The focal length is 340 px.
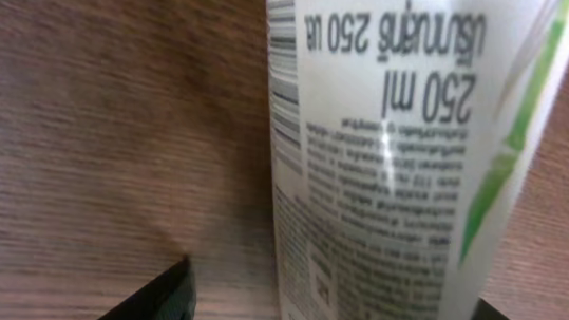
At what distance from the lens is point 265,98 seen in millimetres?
82

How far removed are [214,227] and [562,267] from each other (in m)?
0.140

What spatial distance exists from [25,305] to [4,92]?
0.180 ft

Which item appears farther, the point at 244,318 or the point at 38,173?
the point at 244,318

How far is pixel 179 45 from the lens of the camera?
0.243ft

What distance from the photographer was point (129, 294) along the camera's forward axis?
9.5 centimetres

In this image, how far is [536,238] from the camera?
4.84 inches

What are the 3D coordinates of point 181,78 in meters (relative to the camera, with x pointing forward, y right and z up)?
(0.077, -0.023, 0.018)

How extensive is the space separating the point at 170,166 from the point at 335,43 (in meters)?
0.053

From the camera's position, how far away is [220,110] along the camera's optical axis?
81 mm

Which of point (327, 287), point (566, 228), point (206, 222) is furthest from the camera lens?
point (566, 228)

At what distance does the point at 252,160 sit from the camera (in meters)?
0.087

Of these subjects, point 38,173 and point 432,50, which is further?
point 38,173

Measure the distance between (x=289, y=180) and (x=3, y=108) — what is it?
60 millimetres

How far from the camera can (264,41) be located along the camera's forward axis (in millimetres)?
77

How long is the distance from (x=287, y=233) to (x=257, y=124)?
0.027m

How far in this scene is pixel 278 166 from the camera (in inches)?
3.00

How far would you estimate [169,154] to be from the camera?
0.083m

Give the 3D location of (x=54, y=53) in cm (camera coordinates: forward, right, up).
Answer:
(7.0, -4.6, 2.1)

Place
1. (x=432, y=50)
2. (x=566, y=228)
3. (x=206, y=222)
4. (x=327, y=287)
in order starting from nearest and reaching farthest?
(x=432, y=50) < (x=327, y=287) < (x=206, y=222) < (x=566, y=228)

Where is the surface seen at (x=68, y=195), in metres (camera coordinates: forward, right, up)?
(0.082, -0.050, -0.008)

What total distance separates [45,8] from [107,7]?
0.011m

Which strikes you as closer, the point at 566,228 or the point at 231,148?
the point at 231,148
